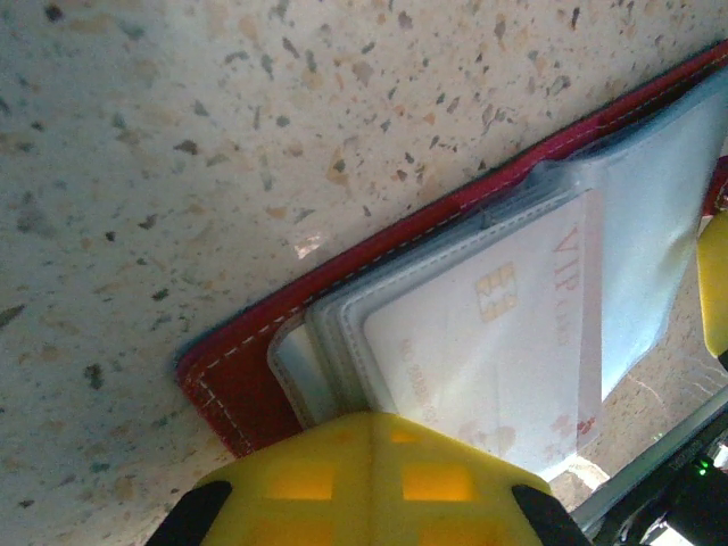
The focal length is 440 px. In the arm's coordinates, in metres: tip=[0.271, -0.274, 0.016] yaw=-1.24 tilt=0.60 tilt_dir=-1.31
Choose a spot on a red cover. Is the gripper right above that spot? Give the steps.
Red cover: pixel (225, 378)
Where the gripper would land: (349, 411)
Error right in the picture ≈ -0.025 m
Error up in the picture ≈ 0.025 m
Picture right, in the arm's axes = (cos(yaw), sin(yaw)) = (cos(-1.24), sin(-1.24)) = (0.325, -0.946)
Picture up, in the arm's axes = (-sin(yaw), cos(yaw)) = (0.946, 0.325)
Move = error right × picture right + error up × picture up = -0.025 × (0.325, -0.946) + 0.025 × (0.946, 0.325) = (0.016, 0.032) m
Target = tip + move = (0.271, -0.274) + (0.016, 0.032) = (0.287, -0.242) m
Distance to move = √(0.016² + 0.032²) = 0.036 m
Lined up (within 0.02 m)? 0.036 ≥ 0.02, so no
